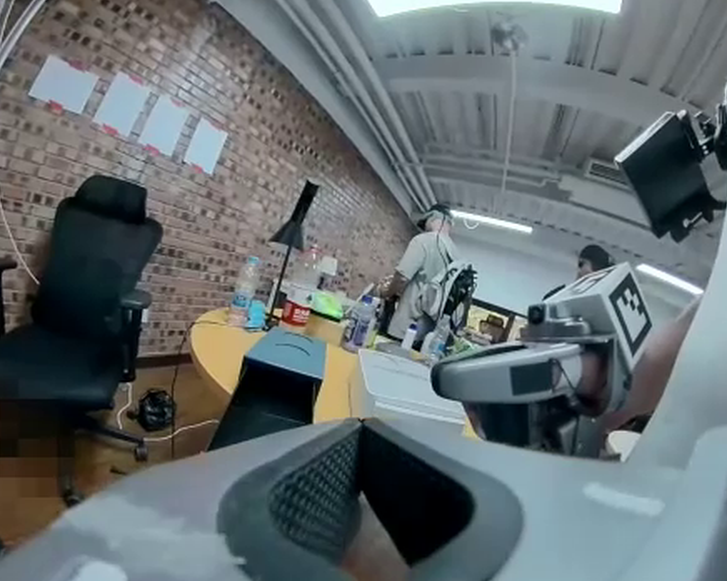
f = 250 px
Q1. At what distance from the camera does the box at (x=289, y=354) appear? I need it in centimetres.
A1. Approx. 49.2 centimetres.

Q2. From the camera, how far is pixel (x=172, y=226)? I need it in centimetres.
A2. Approx. 126.0 centimetres.

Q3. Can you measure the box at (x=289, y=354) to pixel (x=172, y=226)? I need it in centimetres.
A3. Approx. 136.1 centimetres.

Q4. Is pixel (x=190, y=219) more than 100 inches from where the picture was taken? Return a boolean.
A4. False

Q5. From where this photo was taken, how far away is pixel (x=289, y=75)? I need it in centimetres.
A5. Approx. 153.3 centimetres.

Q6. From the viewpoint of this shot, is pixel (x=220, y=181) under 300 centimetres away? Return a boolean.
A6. True

